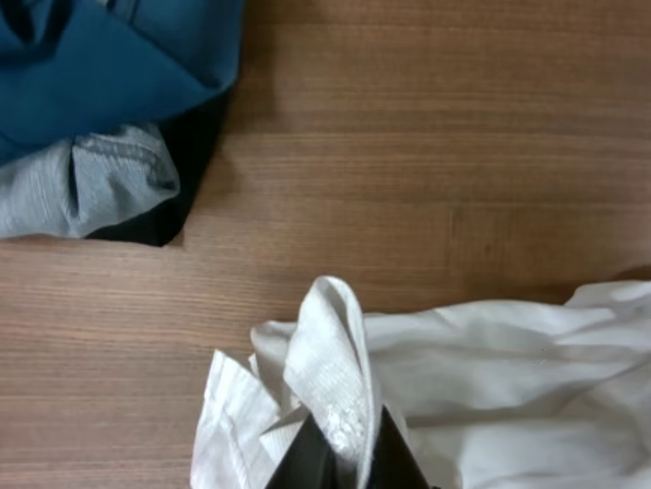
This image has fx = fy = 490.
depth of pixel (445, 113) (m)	0.302
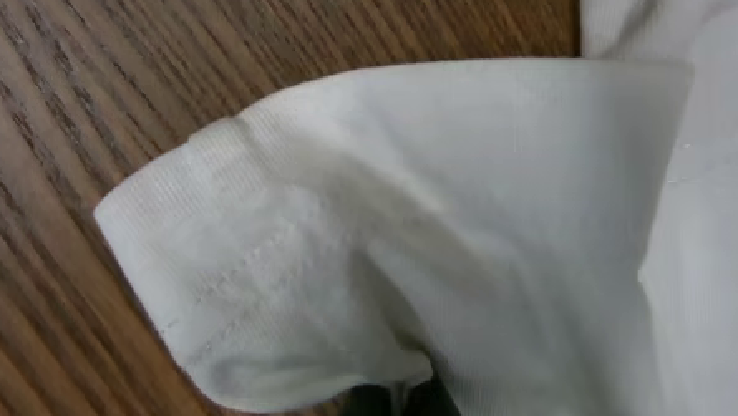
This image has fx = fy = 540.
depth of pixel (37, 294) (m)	0.094
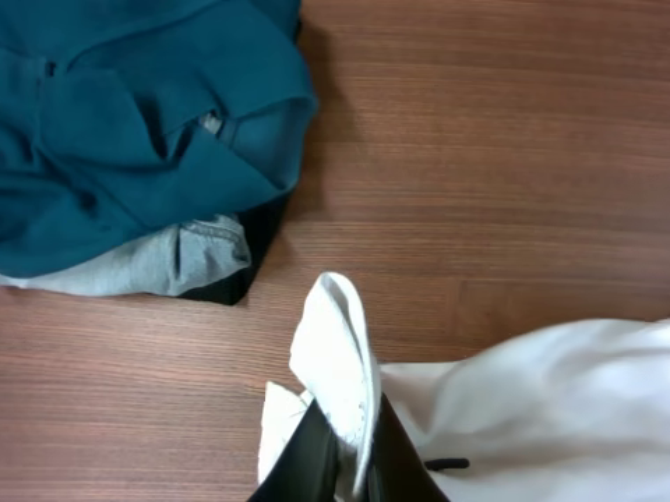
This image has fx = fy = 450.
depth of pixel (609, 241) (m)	0.354
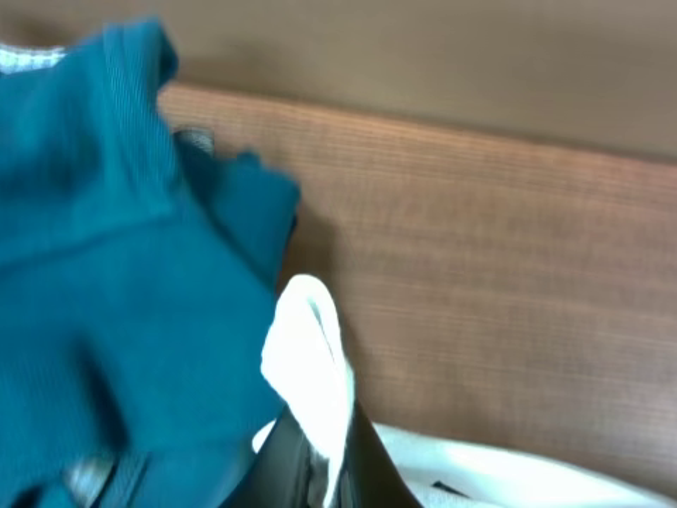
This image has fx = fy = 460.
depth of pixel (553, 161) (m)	0.278
